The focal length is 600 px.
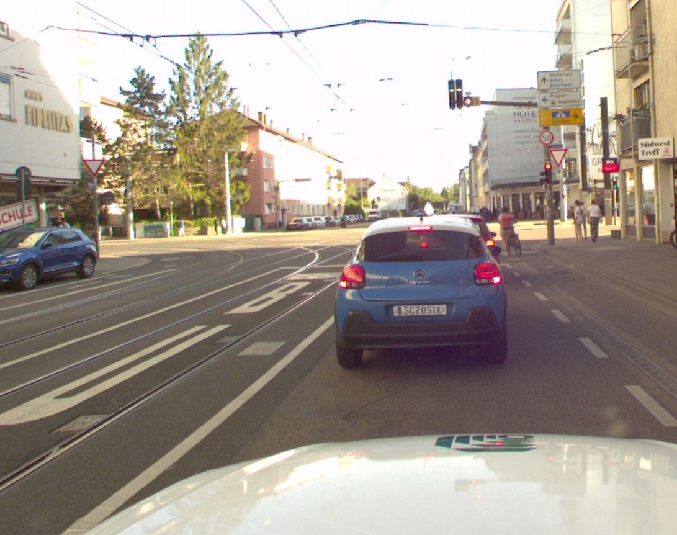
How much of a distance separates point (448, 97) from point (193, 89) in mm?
48159

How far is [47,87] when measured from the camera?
2506 centimetres

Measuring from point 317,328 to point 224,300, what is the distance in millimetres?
4002

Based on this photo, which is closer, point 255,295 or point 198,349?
point 198,349

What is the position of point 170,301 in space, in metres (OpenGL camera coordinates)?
(-2.89, -0.56, -12.22)

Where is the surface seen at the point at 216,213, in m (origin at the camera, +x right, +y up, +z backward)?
(-12.44, 6.13, -70.38)

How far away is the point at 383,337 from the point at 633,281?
6587mm

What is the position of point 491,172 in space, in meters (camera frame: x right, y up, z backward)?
(18.99, 11.37, -71.02)

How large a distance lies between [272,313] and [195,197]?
53.5m

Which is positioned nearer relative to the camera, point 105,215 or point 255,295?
point 255,295

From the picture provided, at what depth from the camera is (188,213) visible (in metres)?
68.6

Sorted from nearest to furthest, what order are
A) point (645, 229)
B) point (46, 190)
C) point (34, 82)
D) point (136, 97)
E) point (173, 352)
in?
1. point (173, 352)
2. point (645, 229)
3. point (34, 82)
4. point (46, 190)
5. point (136, 97)

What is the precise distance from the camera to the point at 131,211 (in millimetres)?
63063

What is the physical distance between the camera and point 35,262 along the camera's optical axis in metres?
17.8

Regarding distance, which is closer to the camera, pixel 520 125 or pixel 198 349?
pixel 198 349

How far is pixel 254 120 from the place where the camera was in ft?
239

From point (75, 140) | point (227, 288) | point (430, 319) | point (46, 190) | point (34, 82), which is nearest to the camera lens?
point (430, 319)

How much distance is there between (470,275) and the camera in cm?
569

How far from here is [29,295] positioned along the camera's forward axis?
15938mm

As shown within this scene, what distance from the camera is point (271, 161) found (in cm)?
7728

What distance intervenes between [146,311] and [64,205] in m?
59.5

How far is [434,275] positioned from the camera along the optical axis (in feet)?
18.6

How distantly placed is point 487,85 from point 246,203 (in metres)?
53.8
